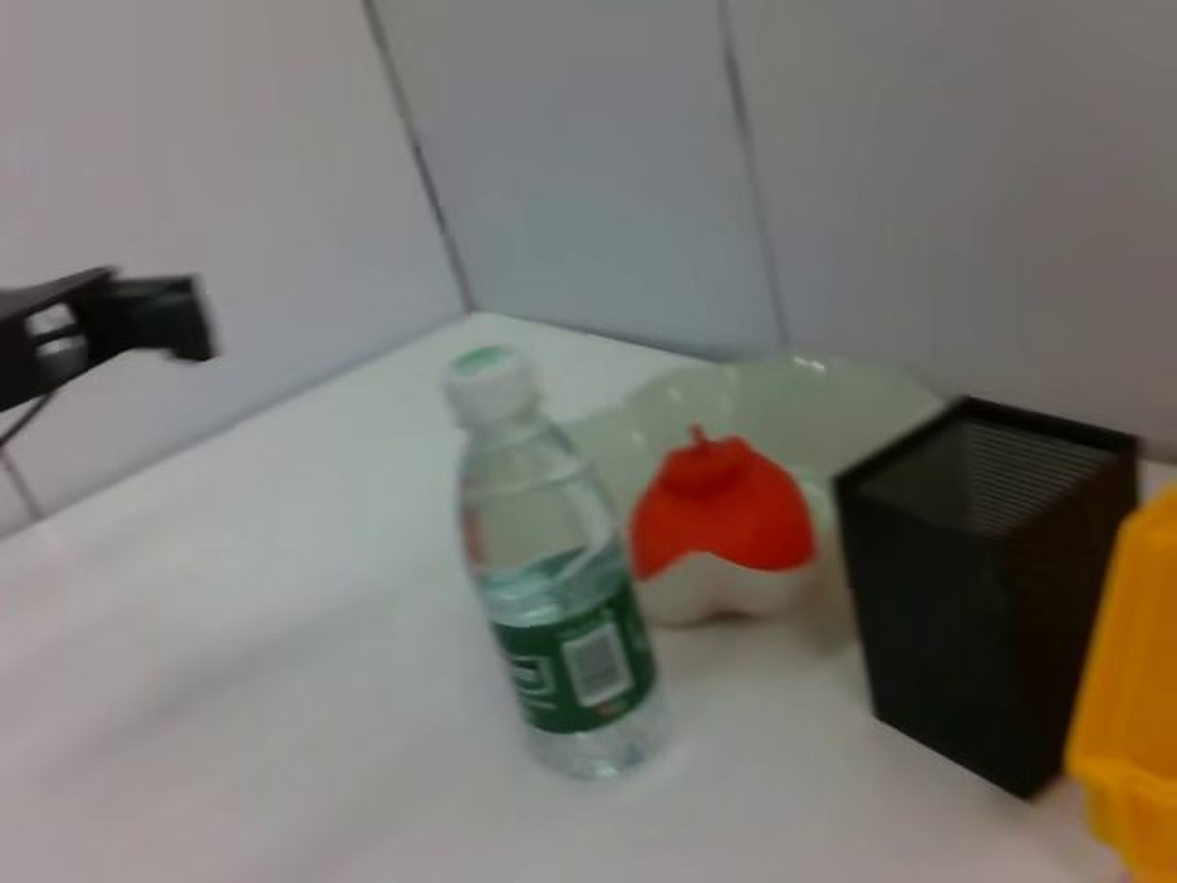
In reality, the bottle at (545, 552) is 0.056 m wide.
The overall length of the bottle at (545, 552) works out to 0.179 m.
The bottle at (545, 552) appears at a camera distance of 0.407 m.
